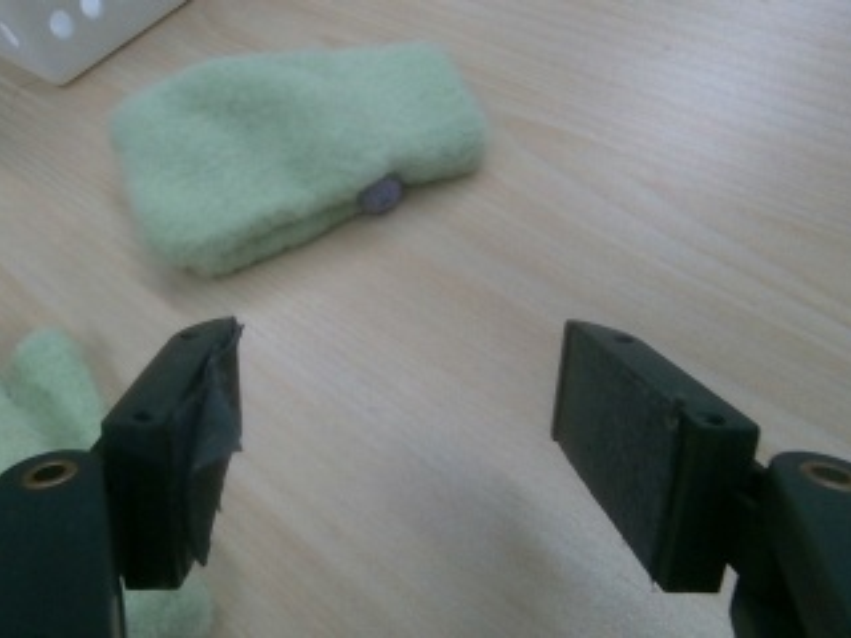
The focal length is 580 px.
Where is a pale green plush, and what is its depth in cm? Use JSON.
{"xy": [253, 139], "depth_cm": 17.3}
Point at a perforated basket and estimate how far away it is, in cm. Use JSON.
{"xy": [54, 35], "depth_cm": 21.9}
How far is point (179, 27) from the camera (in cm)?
25.1
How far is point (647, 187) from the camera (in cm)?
17.6
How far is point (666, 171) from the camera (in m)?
0.179
